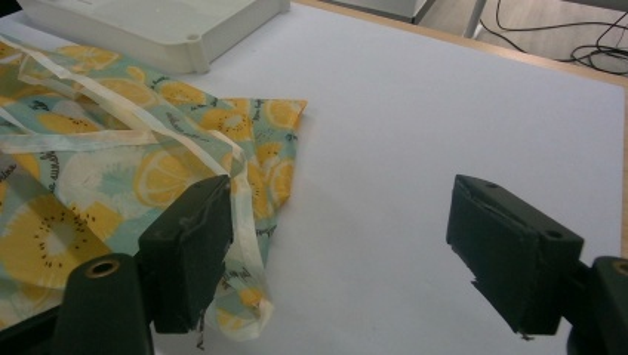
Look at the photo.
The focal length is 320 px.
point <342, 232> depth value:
0.221 m
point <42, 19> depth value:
0.406 m
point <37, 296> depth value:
0.161 m
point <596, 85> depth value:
0.322 m
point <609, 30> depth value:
1.722 m
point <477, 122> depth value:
0.290 m
